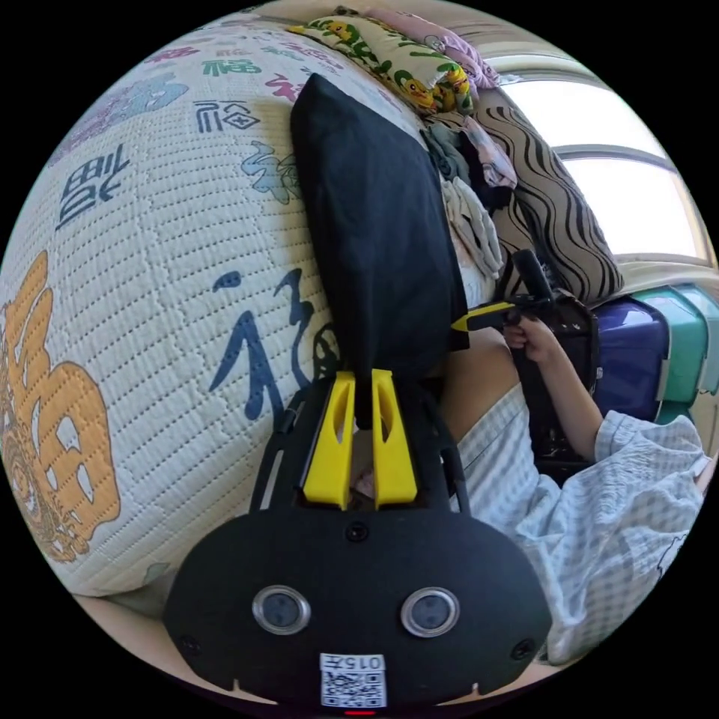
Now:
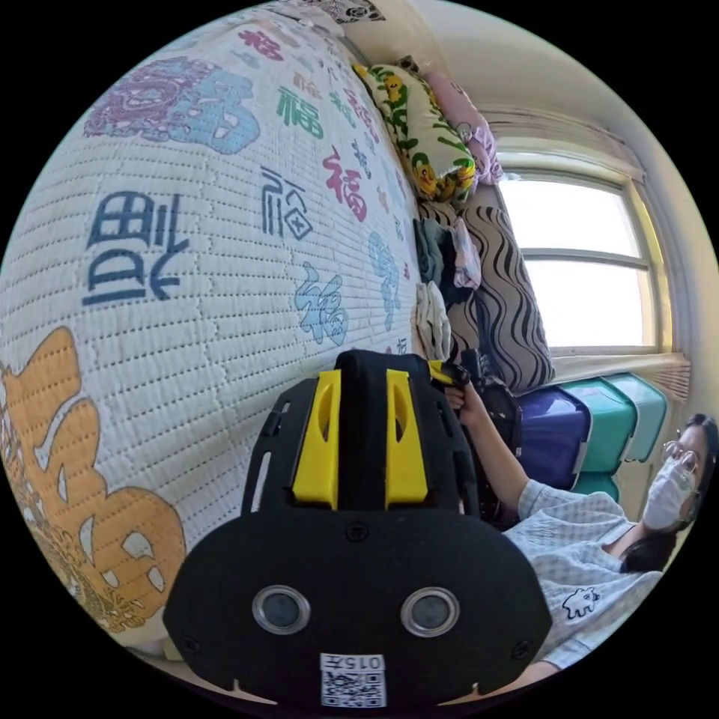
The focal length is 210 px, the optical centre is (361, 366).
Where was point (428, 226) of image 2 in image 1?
[436, 130]
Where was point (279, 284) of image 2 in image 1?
[221, 159]
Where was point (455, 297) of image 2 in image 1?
[494, 199]
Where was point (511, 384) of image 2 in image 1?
[581, 295]
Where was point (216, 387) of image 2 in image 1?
[145, 250]
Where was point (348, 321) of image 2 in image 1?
hidden
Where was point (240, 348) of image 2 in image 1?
[174, 212]
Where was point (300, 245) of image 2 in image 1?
[246, 132]
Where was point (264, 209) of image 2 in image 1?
[199, 121]
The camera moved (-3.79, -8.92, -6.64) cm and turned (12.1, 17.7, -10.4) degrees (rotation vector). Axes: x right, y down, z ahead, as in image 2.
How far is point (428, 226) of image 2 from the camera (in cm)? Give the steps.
Same point in image 1: (436, 130)
Lens distortion: too large to triangulate
Depth ≈ 69.3 cm
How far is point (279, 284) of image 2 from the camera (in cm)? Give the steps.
Same point in image 1: (221, 159)
Lens distortion: too large to triangulate
Depth ≈ 15.2 cm
